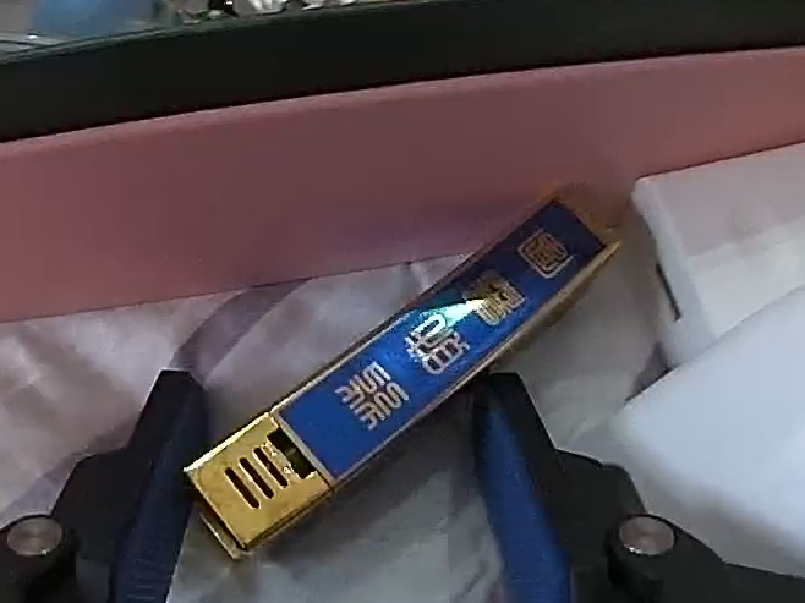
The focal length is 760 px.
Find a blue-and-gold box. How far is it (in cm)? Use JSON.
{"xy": [412, 358], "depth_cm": 11.1}
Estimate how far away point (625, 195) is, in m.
0.131
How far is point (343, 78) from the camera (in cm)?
9.8
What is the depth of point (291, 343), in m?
0.127
